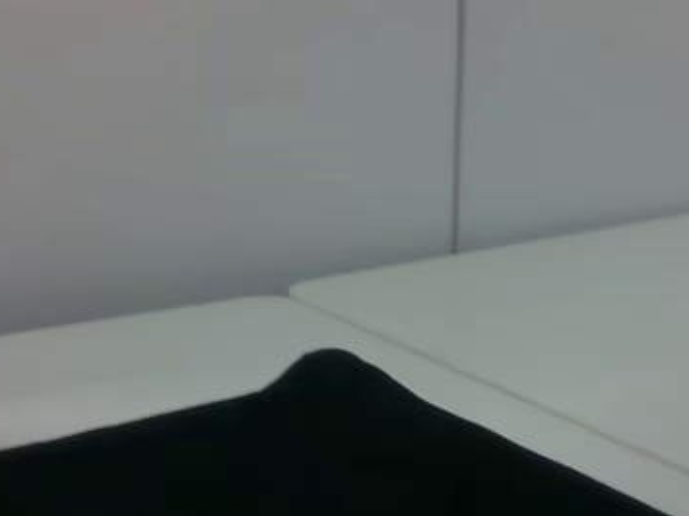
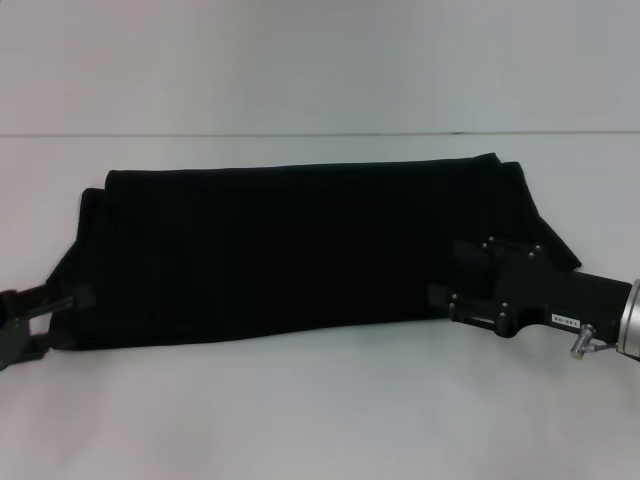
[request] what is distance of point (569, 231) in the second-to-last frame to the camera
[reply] 105.4 cm.
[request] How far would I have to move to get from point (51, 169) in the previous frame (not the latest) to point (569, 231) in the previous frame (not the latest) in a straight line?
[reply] 46.5 cm.
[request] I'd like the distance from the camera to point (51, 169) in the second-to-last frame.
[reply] 83.0 cm.
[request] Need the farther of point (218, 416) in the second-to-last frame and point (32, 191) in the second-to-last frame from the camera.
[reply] Point (32, 191) in the second-to-last frame.
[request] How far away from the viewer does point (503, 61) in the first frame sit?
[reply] 97.5 cm.
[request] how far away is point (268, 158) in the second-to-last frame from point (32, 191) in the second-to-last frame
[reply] 17.8 cm.
